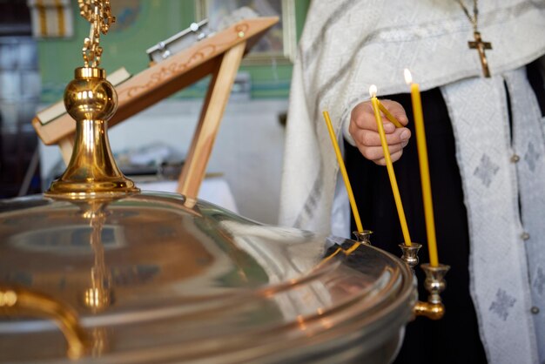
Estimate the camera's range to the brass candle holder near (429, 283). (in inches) 34.9 in, roughly.
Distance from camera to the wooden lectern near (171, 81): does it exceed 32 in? yep
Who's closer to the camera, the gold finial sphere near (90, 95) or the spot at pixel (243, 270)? The spot at pixel (243, 270) sits closer.
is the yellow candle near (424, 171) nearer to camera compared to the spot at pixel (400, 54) yep
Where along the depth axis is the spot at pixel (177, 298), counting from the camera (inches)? Looks like 30.4 in.
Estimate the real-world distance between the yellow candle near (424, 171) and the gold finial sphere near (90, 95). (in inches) About 14.4 in apart.
